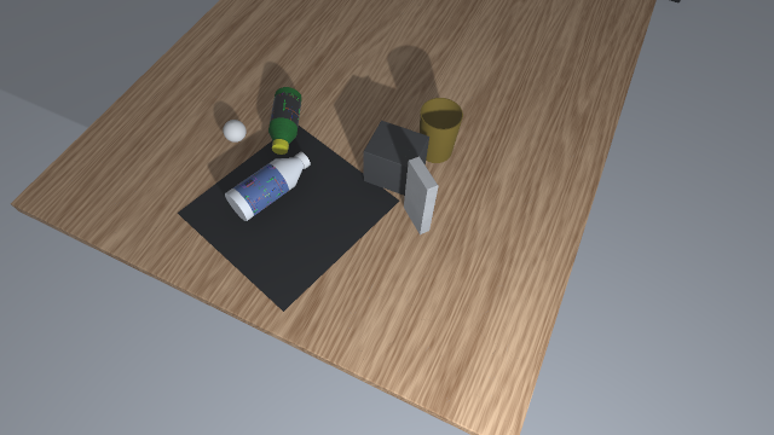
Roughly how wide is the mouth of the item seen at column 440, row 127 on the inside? approx. 7.3 cm
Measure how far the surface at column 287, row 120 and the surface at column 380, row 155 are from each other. approx. 21.0 cm
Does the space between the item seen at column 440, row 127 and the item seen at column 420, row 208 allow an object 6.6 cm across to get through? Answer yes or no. yes
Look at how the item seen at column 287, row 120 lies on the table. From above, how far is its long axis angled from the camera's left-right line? approx. 89°
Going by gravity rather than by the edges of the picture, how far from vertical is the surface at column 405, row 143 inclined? approx. 90°
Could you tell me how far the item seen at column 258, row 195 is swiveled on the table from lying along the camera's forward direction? approx. 43°
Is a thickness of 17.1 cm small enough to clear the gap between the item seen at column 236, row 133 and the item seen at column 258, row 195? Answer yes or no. no
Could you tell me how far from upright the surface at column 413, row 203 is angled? approx. 0°
